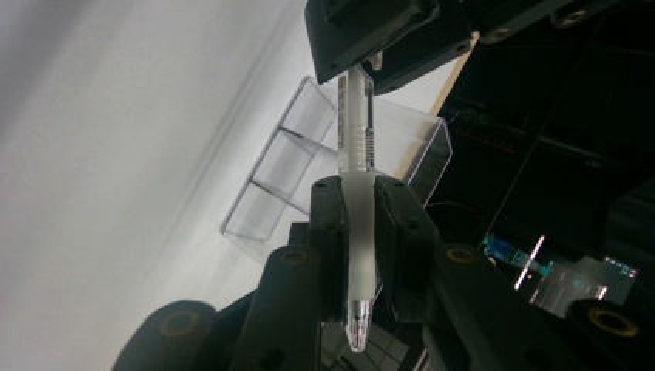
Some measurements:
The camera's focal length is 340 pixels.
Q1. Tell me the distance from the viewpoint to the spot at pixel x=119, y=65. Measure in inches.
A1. Roughly 5.5 inches.

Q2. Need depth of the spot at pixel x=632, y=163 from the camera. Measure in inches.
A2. Roughly 63.2 inches.

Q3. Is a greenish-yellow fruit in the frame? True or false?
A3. False.

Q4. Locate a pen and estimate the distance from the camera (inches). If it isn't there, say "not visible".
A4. x=356, y=122, 3.6 inches

